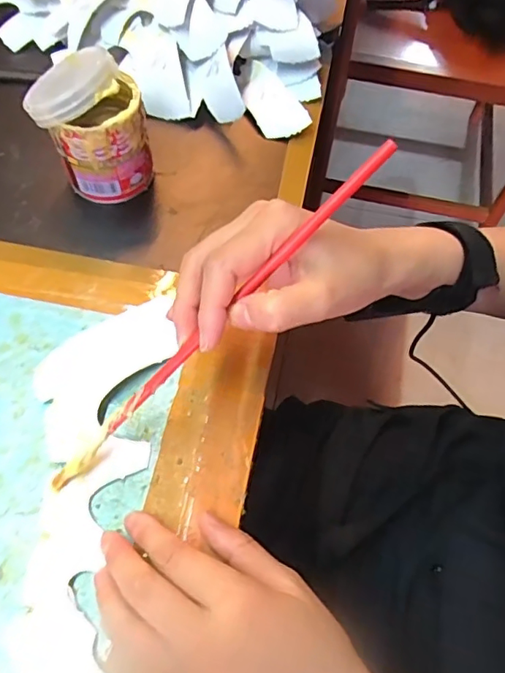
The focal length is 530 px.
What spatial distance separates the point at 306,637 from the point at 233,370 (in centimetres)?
14.9

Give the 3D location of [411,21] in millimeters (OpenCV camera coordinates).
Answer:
(360, -715, 1171)

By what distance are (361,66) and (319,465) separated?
820mm

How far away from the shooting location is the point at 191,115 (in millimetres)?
435

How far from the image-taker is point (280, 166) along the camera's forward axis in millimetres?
423

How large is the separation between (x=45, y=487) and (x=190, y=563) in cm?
10.2

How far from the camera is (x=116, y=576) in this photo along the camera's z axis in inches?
10.15

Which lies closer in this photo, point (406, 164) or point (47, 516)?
point (47, 516)

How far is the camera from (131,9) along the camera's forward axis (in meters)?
0.45

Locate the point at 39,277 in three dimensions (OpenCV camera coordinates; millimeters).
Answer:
(-146, -41, 362)

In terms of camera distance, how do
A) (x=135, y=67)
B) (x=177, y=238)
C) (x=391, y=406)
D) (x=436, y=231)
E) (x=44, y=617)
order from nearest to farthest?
1. (x=44, y=617)
2. (x=436, y=231)
3. (x=177, y=238)
4. (x=135, y=67)
5. (x=391, y=406)

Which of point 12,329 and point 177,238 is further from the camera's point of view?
point 177,238

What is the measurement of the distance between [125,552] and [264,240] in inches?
6.70

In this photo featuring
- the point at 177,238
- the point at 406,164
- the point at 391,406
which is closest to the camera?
the point at 177,238

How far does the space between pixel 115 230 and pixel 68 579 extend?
0.23 metres

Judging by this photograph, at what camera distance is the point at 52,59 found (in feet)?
1.52

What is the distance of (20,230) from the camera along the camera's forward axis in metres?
0.38

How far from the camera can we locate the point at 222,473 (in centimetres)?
30.3

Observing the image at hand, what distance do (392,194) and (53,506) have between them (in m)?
1.13

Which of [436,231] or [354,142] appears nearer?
[436,231]

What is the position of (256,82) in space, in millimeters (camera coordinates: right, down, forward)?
(3, -222, 454)

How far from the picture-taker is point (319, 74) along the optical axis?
453 mm

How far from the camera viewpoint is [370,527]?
0.44 meters
